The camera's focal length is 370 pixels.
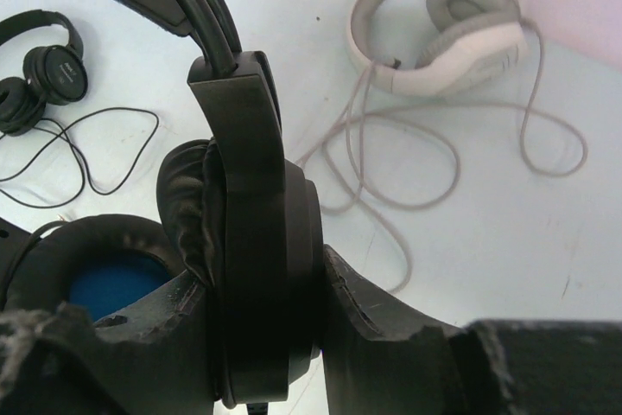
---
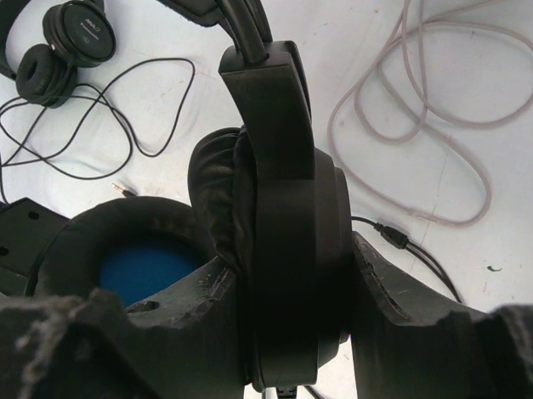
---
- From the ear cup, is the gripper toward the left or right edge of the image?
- right
